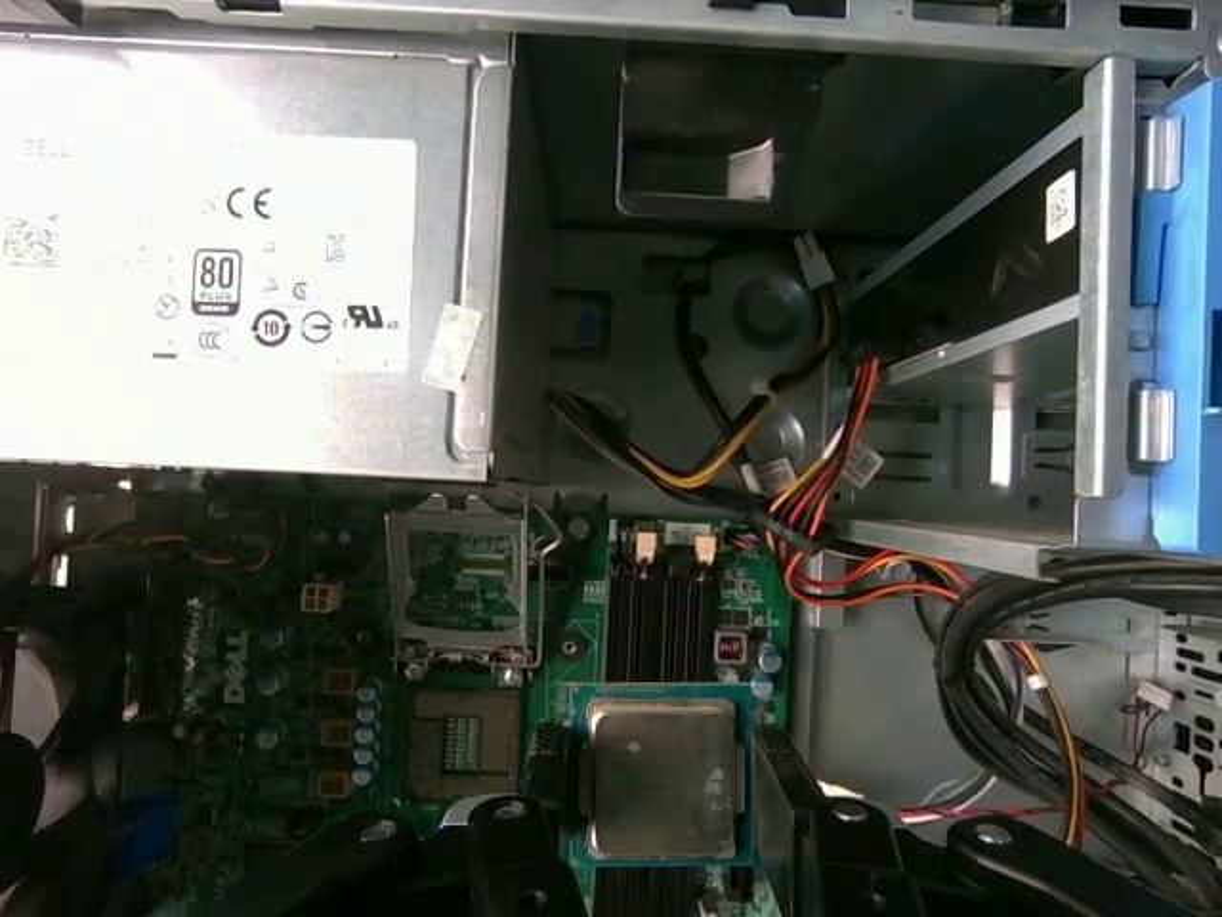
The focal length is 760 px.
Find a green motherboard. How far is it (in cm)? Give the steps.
Position in the image: (302, 717)
Edges: (163, 717), (729, 537)
Span in pixels = sqrt((729 - 163)^2 + (717 - 537)^2) = 594 px
Physical span ≈ 21.5 cm
Depth = focal length * physical span / span in pixels = 760 * 21.5 / 594 = 27.5 cm
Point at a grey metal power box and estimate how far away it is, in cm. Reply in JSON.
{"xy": [252, 224], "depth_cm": 13.6}
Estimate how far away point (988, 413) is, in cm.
28.5
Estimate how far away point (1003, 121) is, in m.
0.16
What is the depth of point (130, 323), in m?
0.14
